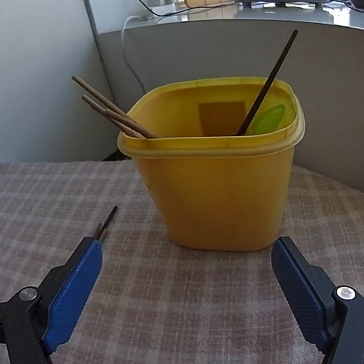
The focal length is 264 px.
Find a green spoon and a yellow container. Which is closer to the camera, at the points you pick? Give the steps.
Green spoon: at (271, 118), depth ≈ 22.9 cm
Yellow container: at (213, 193), depth ≈ 19.4 cm
Comparison: 19.4 < 22.9
Answer: yellow container
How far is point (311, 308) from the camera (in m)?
0.068
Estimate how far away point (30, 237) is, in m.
0.309
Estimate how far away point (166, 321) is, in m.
0.203
